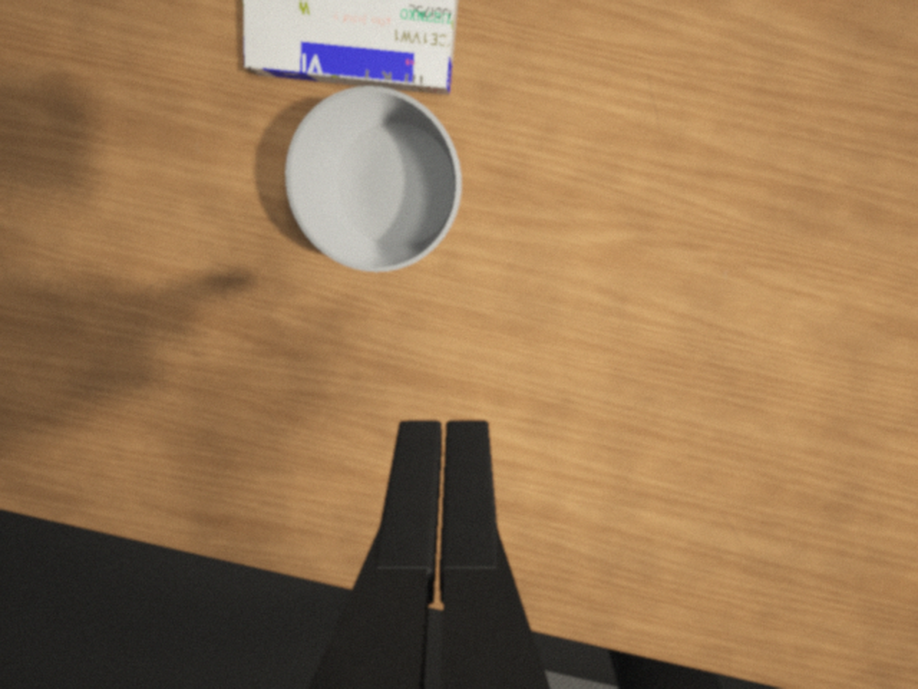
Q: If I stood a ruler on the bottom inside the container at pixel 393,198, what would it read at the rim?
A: 6.8 cm
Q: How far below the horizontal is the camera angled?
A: 74°
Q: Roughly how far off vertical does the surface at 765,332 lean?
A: 90°
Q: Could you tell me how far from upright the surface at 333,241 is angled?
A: 2°
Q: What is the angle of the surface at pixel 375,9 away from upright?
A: 90°
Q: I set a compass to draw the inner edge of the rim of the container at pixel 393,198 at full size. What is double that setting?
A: 8.5 cm
